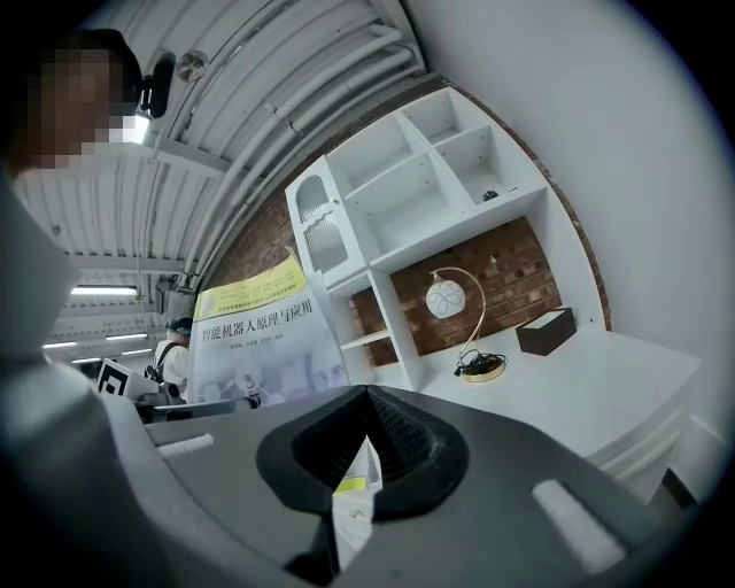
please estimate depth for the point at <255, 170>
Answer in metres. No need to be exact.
1.12 metres

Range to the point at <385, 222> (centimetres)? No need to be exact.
85 centimetres

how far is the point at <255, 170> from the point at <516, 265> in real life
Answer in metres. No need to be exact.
1.92 metres

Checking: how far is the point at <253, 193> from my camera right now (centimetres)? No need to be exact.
132 centimetres

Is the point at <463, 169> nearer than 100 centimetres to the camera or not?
yep

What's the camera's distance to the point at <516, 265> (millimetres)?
634 millimetres

